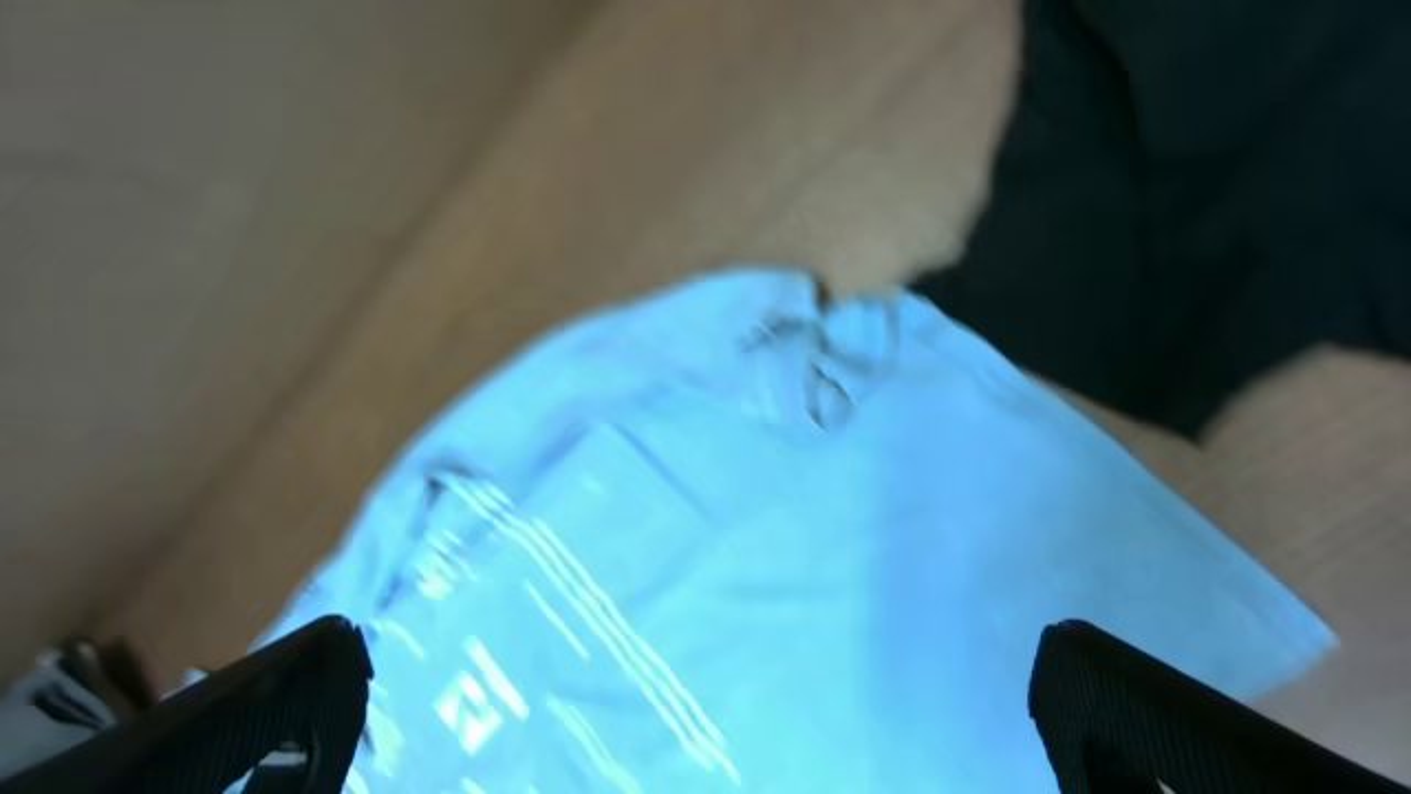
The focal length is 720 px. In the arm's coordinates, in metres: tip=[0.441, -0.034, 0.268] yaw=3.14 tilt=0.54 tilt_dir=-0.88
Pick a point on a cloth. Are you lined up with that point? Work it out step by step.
Cloth: pixel (713, 561)
Going straight down, the gripper lands at: (902, 455)
Error right in the picture: about -0.100 m
Error up in the picture: about -0.063 m
Picture right, in the arm's axes = (cos(yaw), sin(yaw)) = (cos(3.14), sin(3.14)) = (-1.000, 0.002)
Picture up, in the arm's axes = (-sin(yaw), cos(yaw)) = (-0.002, -1.000)
Move = error right * picture right + error up * picture up = -0.100 * (-1.000, 0.002) + (-0.063) * (-0.002, -1.000) = (0.100, 0.063) m
Target = tip + move = (0.441, -0.034) + (0.100, 0.063) = (0.541, 0.029) m
Length of the move = sqrt(0.100^2 + 0.063^2) = 0.118 m
Lined up (within 0.02 m)? 0.118 >= 0.02, so no
